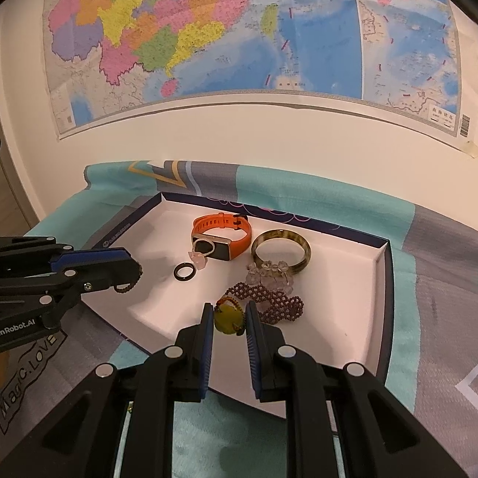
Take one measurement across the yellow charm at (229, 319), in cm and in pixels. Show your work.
Real span: about 1.7 cm
Edge pixels: (229, 303), (229, 334)
Span in the image = 334 - 303 = 31 px
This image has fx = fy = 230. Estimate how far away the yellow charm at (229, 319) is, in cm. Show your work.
Distance = focal length * real span / span in the image = 230 * 1.7 / 31 = 12.6 cm
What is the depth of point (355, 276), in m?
0.201
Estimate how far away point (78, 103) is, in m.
0.373
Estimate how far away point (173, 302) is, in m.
0.203
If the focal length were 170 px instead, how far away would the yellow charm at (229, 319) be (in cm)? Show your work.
Distance = focal length * real span / span in the image = 170 * 1.7 / 31 = 9.3 cm
